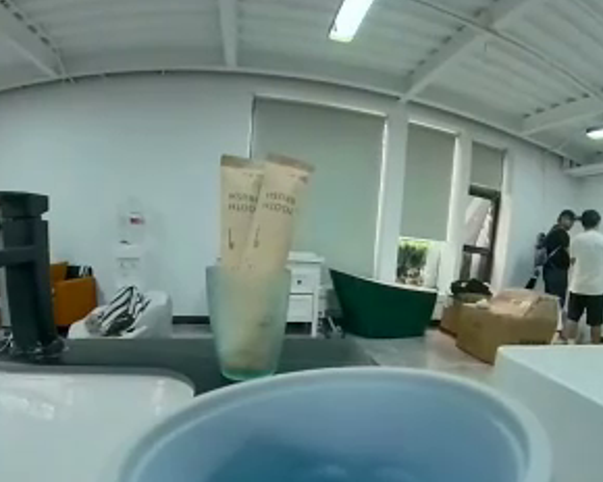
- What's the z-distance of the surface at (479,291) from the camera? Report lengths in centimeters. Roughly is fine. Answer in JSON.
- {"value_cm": 321}
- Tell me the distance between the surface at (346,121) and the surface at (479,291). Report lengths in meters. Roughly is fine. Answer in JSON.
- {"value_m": 2.48}
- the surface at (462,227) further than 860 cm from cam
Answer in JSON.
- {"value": false}
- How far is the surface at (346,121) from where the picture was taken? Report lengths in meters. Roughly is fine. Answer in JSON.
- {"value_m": 3.70}
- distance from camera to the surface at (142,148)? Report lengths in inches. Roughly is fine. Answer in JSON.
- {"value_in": 128}
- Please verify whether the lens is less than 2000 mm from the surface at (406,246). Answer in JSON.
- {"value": false}
